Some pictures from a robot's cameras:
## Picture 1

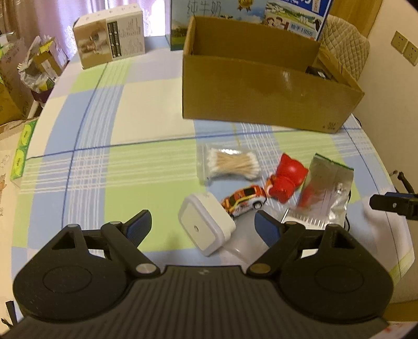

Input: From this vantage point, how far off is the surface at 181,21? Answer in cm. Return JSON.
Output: {"value_cm": 39.1}
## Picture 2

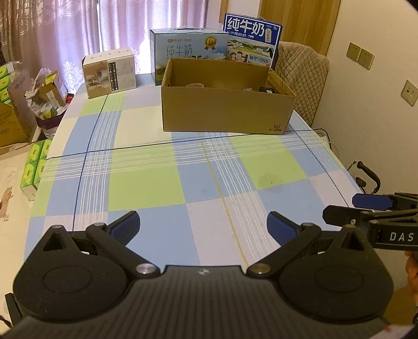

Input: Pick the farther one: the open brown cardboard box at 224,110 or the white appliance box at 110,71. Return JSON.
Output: {"value": "white appliance box"}
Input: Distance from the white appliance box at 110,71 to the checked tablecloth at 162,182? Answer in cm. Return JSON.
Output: {"value_cm": 44.0}
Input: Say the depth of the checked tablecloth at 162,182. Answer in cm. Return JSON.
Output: {"value_cm": 37.6}
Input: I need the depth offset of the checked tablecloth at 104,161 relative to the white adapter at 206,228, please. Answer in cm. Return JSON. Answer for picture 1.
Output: {"value_cm": 8.8}
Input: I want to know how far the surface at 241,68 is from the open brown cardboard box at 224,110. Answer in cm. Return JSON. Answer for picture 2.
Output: {"value_cm": 22.5}
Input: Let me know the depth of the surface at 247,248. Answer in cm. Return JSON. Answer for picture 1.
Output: {"value_cm": 22.9}
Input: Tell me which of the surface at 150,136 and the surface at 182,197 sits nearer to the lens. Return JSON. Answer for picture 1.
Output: {"value": "surface at 182,197"}
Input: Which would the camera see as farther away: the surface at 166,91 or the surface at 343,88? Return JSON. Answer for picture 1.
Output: {"value": "surface at 166,91"}
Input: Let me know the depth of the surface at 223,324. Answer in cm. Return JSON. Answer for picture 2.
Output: {"value_cm": 3.7}
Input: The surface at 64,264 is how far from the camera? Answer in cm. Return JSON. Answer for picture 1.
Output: {"value_cm": 5.1}
